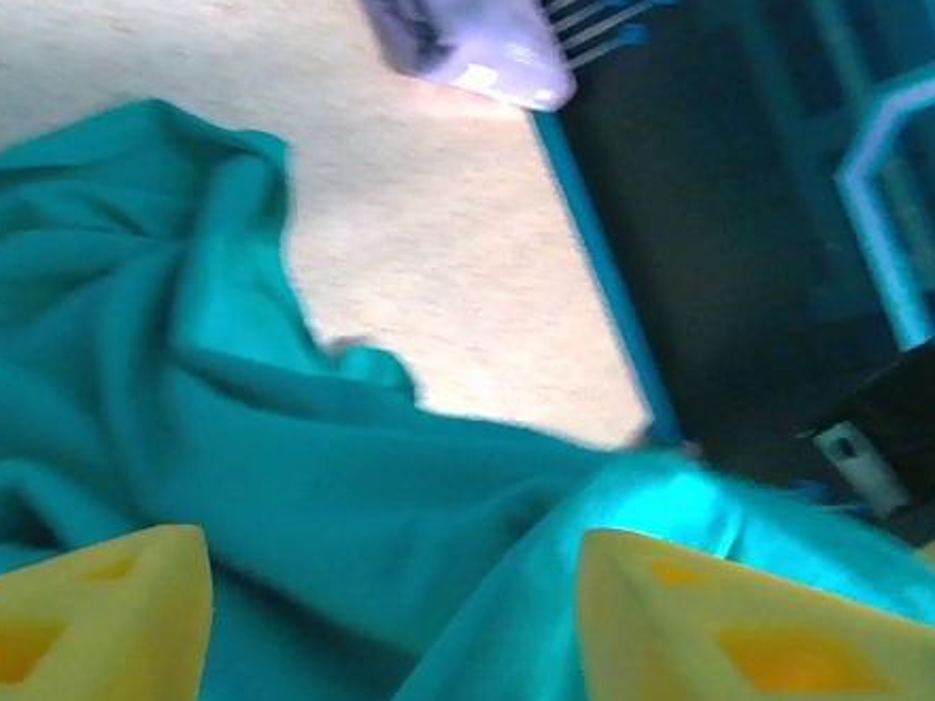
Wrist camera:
How far away does the cloth at 75,362 sit from the point where this was shot?
[A] 0.306 metres
[B] 0.154 metres
[C] 0.217 metres
[D] 0.430 metres
A
What's the horizontal offset of the cloth at 75,362 from the tool tip in this view?
[A] left 0.118 metres
[B] right 0.118 metres
A
